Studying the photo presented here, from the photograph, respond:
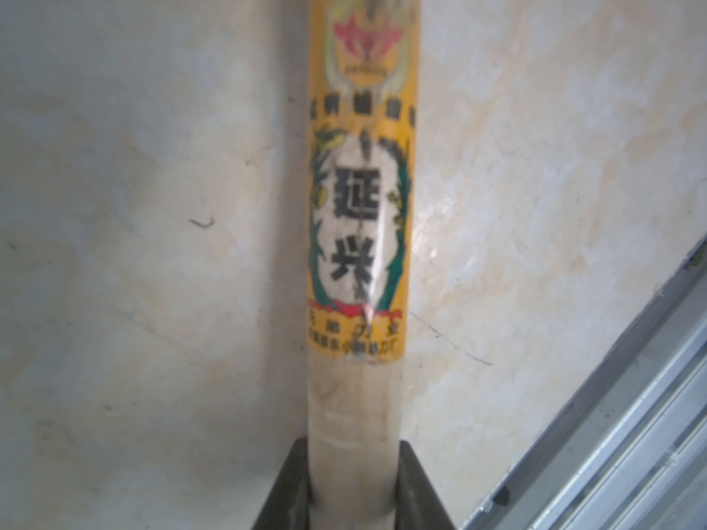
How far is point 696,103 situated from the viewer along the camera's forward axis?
104 millimetres

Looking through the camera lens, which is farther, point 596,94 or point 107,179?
point 596,94

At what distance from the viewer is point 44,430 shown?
2.70 inches

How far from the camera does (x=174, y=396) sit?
0.076 metres

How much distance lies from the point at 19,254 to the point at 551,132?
0.447ft

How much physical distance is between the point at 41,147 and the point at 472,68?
9.9cm

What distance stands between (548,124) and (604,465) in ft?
0.450

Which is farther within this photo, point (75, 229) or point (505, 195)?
point (505, 195)

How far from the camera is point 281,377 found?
8.3cm

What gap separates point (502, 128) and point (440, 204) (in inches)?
1.02

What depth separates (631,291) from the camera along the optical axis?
4.52 inches

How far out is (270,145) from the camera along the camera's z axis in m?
0.071

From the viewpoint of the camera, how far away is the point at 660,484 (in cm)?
14.5

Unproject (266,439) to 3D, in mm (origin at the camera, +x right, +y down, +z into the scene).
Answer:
(-26, 48, 86)

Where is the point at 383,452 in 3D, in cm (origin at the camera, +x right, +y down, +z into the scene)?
(0.6, 3.7, 6.2)

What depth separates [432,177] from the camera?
8.4 centimetres

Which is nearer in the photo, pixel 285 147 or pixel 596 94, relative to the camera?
pixel 285 147

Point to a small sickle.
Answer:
(358, 219)
